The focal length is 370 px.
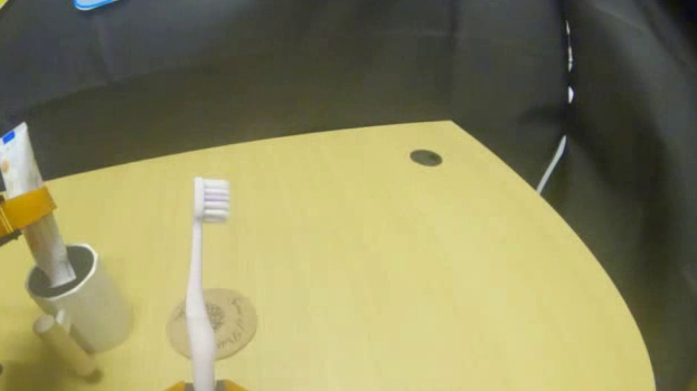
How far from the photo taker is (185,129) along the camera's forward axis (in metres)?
0.60

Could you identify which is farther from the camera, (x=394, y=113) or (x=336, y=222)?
(x=394, y=113)

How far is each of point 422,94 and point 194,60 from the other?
1.361ft

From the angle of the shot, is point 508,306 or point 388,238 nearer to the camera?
point 508,306

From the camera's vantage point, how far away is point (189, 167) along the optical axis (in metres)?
0.58

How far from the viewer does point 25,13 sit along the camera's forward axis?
0.39m

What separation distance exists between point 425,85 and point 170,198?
0.51 metres

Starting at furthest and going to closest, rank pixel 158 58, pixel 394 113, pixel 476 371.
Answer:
pixel 394 113 → pixel 158 58 → pixel 476 371

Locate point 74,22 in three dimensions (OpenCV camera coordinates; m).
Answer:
(-0.432, -0.381, 0.438)

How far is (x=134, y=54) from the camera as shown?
501mm

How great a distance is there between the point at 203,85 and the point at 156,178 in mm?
205

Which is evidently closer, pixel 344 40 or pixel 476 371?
pixel 476 371

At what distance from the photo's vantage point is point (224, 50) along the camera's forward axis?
1.755ft

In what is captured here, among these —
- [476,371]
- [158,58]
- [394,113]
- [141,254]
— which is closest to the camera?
[476,371]

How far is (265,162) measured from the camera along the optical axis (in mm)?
584

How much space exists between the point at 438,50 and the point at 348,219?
410 mm

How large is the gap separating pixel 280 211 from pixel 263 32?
0.34 m

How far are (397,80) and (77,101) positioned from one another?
59.5cm

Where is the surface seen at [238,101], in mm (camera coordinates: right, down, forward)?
(-179, -191, 594)

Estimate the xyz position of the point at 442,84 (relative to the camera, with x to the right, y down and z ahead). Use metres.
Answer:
(0.198, -0.237, 0.657)

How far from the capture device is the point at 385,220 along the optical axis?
0.46 m

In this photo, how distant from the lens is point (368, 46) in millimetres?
585

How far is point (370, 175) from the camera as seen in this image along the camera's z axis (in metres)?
0.55
